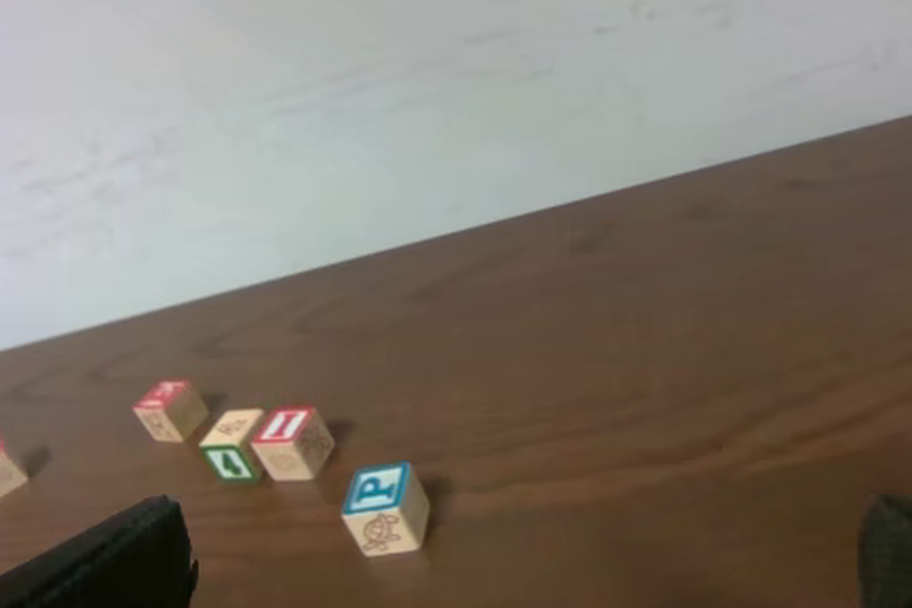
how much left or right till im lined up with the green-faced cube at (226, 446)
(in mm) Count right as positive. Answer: -168
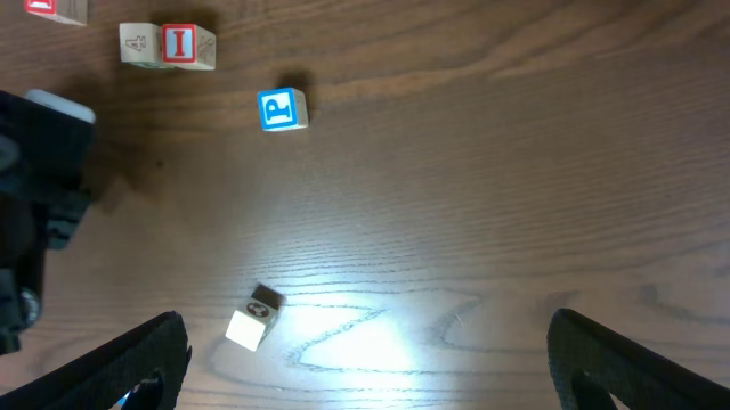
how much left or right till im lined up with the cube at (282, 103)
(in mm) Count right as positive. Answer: -63
